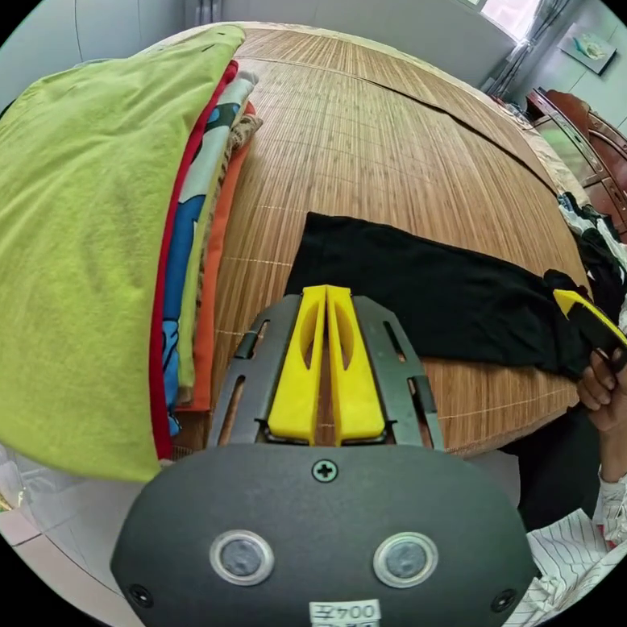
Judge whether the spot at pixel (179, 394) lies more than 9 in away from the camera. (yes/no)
No.
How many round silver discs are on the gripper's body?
There are two round silver discs on the gripper's body.
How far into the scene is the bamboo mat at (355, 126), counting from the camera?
~14.9 in.
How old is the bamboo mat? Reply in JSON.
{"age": null, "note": "The photo can't show how old the bamboo mat is."}
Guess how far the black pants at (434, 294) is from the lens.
~11.3 in.
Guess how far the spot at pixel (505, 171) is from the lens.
~19.1 in.
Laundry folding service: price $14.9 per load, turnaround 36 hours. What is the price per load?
$14.9 per load
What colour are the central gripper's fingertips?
The central gripper's fingertips are yellow.
